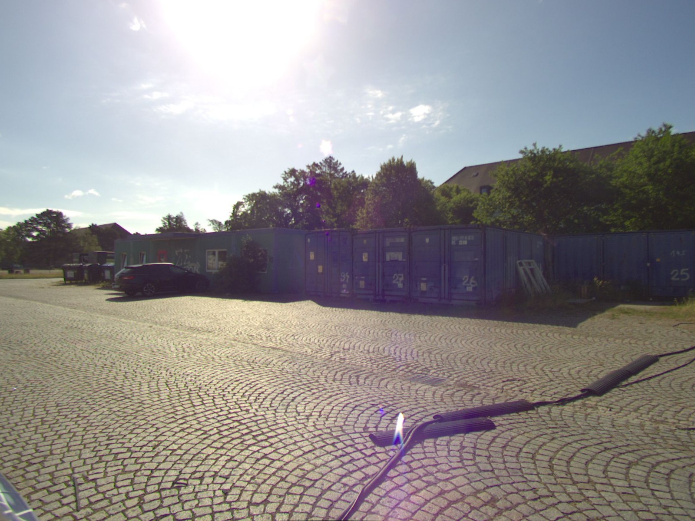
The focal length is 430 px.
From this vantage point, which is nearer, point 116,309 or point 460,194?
point 116,309

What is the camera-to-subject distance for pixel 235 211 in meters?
51.5

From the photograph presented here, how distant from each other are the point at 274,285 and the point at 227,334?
966 cm

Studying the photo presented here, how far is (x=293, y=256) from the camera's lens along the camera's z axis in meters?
20.6

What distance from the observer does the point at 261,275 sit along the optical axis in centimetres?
2043

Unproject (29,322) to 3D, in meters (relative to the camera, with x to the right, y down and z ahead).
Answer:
(-8.82, 1.67, 11.69)

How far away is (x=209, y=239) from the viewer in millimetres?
22670

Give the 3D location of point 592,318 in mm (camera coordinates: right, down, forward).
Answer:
(6617, 1533, 11967)

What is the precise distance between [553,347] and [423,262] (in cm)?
676

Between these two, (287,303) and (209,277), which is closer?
(287,303)

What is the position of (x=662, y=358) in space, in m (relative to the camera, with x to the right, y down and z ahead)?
(5.00, 1.52, 7.08)

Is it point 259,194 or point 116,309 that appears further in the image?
point 259,194

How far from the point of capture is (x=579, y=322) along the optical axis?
11.2 metres

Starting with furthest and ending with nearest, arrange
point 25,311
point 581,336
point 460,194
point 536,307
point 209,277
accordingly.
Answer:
point 460,194
point 209,277
point 25,311
point 536,307
point 581,336

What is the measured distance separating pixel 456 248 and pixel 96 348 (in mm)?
10270

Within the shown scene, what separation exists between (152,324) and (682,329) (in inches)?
515

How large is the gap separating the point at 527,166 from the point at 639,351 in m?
27.9

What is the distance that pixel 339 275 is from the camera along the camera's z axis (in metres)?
16.8

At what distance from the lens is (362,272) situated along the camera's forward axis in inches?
636

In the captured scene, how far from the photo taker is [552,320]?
11651 mm

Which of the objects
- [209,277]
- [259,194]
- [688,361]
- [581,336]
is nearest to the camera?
[688,361]

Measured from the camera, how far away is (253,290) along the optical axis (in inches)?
798

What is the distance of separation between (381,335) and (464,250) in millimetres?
5411
